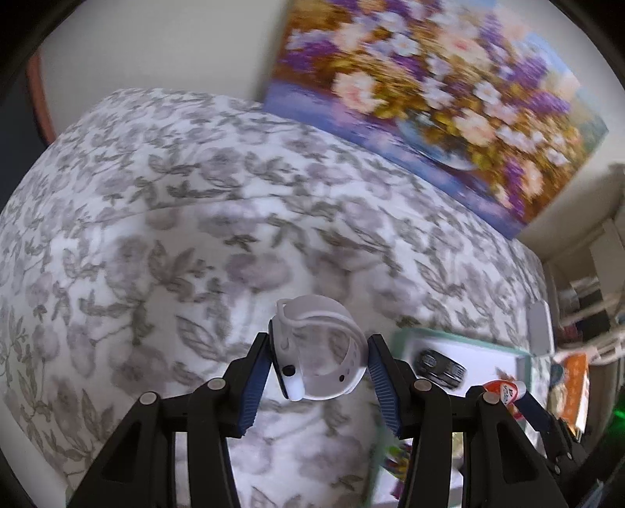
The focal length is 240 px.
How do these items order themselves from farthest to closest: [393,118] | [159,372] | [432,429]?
[393,118] → [159,372] → [432,429]

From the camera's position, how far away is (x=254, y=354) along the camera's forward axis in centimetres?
9.4

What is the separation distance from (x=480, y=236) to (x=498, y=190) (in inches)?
4.02

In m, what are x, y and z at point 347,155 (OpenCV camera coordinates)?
(0.051, -0.195, 0.355)

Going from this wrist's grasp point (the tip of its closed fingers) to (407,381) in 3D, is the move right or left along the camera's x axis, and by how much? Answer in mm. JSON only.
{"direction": "right", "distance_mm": 33}

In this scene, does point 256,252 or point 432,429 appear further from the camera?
point 256,252

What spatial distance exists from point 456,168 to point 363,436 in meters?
0.435

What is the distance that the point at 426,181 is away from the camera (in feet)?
1.275

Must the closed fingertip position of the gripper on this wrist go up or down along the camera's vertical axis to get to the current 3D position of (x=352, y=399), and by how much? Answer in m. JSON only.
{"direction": "down", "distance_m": 0.091}

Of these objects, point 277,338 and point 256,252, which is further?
point 256,252

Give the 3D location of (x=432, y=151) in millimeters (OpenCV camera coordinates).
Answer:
(200, -213, 342)

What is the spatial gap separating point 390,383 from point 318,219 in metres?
0.237

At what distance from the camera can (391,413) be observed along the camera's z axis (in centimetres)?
7.1

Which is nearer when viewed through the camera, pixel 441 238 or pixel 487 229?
pixel 441 238

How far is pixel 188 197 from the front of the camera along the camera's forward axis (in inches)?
10.13

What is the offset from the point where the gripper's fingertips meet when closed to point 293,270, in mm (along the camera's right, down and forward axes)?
(-25, -40, 126)

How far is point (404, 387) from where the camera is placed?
73 millimetres

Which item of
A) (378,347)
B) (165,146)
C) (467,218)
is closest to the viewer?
(378,347)

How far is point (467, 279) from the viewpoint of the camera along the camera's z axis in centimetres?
32.2

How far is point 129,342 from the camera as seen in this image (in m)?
0.179

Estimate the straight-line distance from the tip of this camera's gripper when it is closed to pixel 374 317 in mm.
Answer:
143

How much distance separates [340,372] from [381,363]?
0.137ft

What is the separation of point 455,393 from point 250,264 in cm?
29.6

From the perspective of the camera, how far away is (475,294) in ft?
1.037

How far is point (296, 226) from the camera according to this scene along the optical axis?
0.276 metres

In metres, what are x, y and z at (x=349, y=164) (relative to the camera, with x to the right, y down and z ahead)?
(0.051, -0.173, 0.347)

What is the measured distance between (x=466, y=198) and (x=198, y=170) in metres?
0.464
